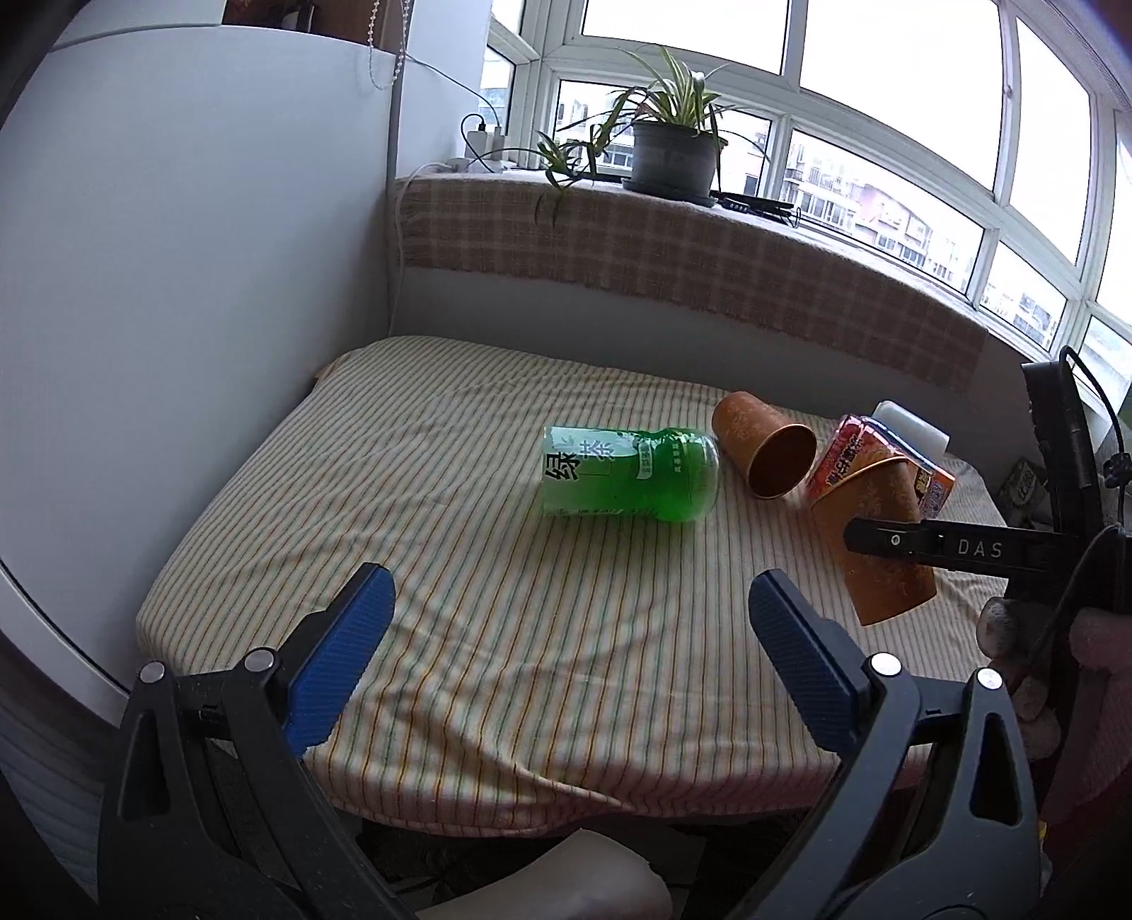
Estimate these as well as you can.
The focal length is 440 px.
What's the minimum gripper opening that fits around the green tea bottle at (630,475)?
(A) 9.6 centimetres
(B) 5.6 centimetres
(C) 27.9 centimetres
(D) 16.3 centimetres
(B)
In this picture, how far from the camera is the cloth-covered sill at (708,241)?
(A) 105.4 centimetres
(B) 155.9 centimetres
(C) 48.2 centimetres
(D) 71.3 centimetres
(C)
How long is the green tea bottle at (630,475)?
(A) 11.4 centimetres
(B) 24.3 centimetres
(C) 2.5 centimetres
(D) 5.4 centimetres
(A)
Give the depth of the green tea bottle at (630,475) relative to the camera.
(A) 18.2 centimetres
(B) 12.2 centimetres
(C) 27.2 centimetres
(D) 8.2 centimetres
(C)
